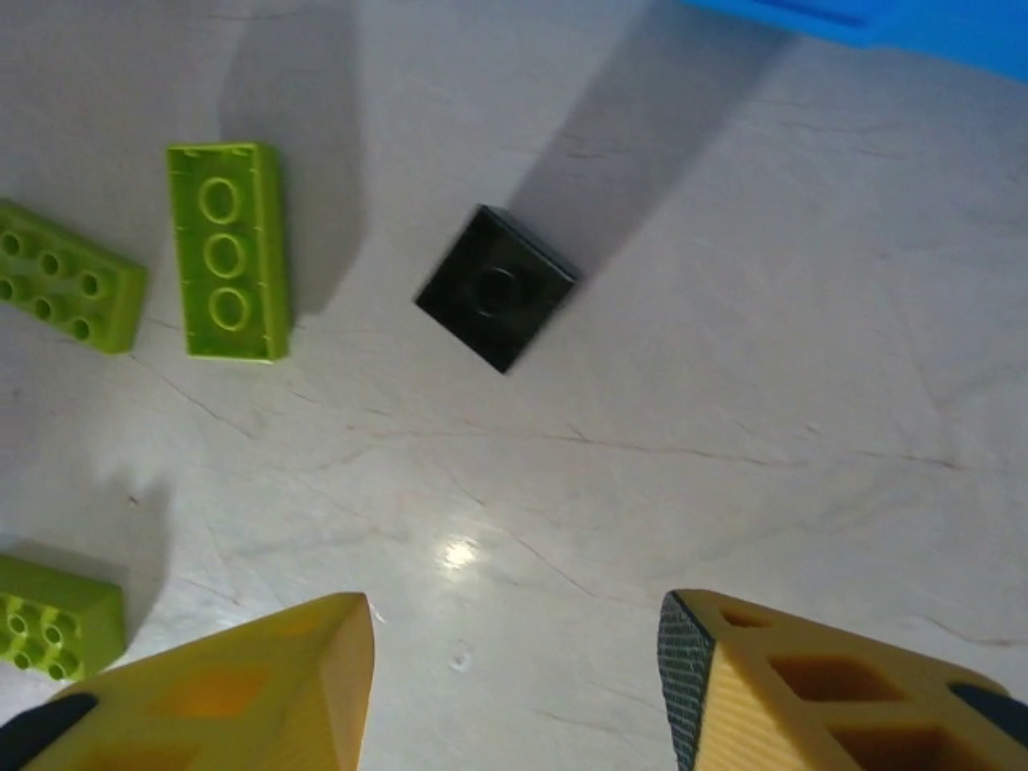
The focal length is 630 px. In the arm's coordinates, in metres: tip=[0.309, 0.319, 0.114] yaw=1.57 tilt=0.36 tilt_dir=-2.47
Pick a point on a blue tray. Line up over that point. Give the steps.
Blue tray: pixel (983, 32)
Where the gripper would land: (589, 446)
Offset right in the picture ≈ 0.073 m
Offset up in the picture ≈ 0.092 m
Picture right, in the arm's axes = (cos(yaw), sin(yaw)) = (cos(1.57), sin(1.57)) = (0.001, 1.000)
Picture up, in the arm's axes = (-sin(yaw), cos(yaw)) = (-1.000, 0.001)
Move = offset right * picture right + offset up * picture up = 0.073 * (0.001, 1.000) + 0.092 * (-1.000, 0.001) = (-0.092, 0.073) m
Target = tip + move = (0.309, 0.319) + (-0.092, 0.073) = (0.217, 0.392) m
Distance to move = sqrt((-0.092)^2 + 0.073^2) = 0.117 m
Already lined up (within 0.02 m)? 0.117 >= 0.02, so no
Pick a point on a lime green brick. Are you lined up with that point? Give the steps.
Lime green brick: pixel (61, 619)
Where the gripper would land: (589, 446)
Offset right in the picture ≈ -0.195 m
Offset up in the picture ≈ -0.074 m
Picture right, in the arm's axes = (cos(yaw), sin(yaw)) = (cos(1.57), sin(1.57)) = (0.001, 1.000)
Picture up, in the arm's axes = (-sin(yaw), cos(yaw)) = (-1.000, 0.001)
Move = offset right * picture right + offset up * picture up = -0.195 * (0.001, 1.000) + (-0.074) * (-1.000, 0.001) = (0.074, -0.195) m
Target = tip + move = (0.309, 0.319) + (0.074, -0.195) = (0.383, 0.124) m
Distance to move = sqrt(0.074^2 + (-0.195)^2) = 0.209 m
Lined up (within 0.02 m)? 0.209 >= 0.02, so no
